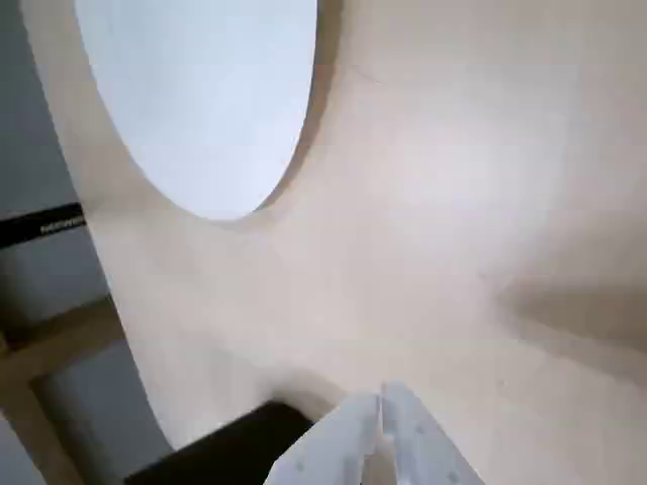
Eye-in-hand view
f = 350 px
Which is farther away in this picture, the plate at (203,91) or pixel (535,154)? -> the plate at (203,91)
Distance between the plate at (203,91) and pixel (535,154) please -> 129 millimetres
What's the depth to pixel (416,194)? -> 114 millimetres
Is distance camera to pixel (518,193) smaller than 200 millimetres? -> yes
